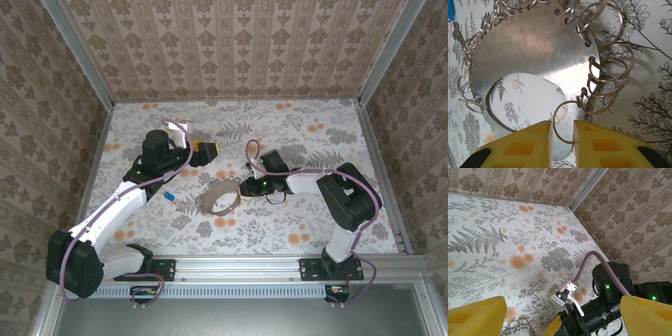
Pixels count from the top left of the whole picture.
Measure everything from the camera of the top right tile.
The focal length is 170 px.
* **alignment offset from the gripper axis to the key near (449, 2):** Left: 16.8 cm and up: 4.2 cm
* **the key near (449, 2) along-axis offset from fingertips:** 20.6 cm
